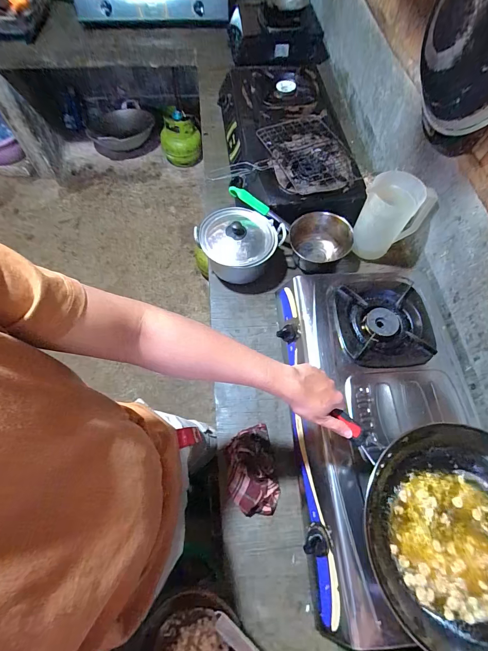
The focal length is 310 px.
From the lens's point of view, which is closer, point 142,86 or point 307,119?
point 307,119

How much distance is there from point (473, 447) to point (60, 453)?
58.7 cm

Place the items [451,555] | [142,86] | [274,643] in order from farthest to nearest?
[142,86] → [274,643] → [451,555]

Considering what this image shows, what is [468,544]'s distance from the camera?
1.709ft

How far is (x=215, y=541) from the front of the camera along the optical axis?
101.1cm

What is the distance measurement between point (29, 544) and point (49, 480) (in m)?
0.043

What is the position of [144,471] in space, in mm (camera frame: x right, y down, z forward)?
(-121, 179, 384)

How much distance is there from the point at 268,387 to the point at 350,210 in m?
0.695

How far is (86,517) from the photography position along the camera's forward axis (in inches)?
11.33

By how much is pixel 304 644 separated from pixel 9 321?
2.448 ft

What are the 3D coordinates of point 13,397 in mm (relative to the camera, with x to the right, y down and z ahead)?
(-172, 54, 234)

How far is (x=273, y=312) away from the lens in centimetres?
86.7

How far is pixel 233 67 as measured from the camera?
128.0 centimetres

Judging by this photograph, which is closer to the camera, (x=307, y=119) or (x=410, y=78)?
(x=410, y=78)

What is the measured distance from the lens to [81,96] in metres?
2.052

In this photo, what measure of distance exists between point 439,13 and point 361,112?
1.970 feet

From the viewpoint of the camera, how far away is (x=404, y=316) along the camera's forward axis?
2.496 feet

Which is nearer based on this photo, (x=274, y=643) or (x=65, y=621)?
(x=65, y=621)

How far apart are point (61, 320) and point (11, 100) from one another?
193.9 centimetres

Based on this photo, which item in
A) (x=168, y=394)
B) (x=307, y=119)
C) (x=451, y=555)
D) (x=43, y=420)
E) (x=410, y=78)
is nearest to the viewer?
(x=43, y=420)

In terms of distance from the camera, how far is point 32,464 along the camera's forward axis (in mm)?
244

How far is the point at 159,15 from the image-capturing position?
4.825 ft

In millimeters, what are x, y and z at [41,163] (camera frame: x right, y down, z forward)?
(-1208, -968, 1875)
